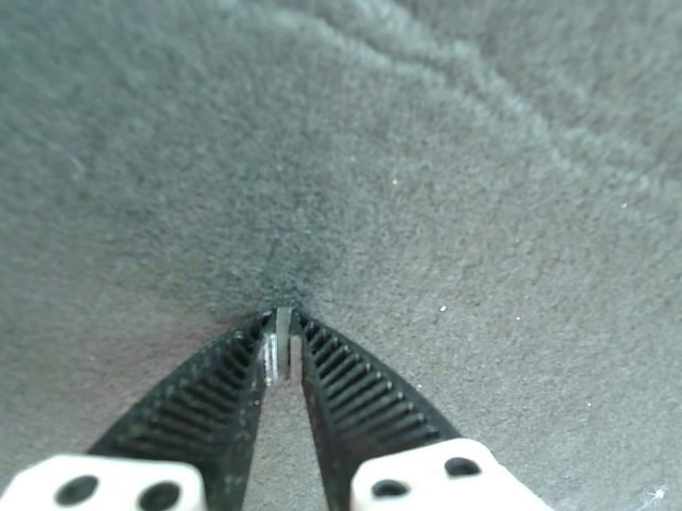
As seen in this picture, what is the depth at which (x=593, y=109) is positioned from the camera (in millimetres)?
111

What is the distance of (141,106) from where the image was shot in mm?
99

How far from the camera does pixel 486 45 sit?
100mm

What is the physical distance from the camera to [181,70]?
96 millimetres

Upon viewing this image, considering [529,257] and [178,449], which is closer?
[178,449]

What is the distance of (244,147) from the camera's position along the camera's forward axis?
0.357 feet

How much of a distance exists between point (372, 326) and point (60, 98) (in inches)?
3.90

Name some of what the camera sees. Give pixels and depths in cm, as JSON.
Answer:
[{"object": "dark table cloth", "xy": [426, 160], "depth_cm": 11.5}]

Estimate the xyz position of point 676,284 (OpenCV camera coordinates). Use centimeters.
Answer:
(10.4, 1.1, 14.6)

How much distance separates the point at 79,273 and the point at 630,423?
0.660 ft

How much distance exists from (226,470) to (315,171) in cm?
6.6

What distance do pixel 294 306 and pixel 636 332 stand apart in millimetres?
111

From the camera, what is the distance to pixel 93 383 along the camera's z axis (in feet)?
0.499

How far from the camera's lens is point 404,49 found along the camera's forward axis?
0.325 feet

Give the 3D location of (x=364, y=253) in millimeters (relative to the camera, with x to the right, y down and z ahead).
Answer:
(10, 1, 130)

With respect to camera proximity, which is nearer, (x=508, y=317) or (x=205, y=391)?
(x=205, y=391)

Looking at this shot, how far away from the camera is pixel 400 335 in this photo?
15.0 cm

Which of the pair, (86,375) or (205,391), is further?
(86,375)
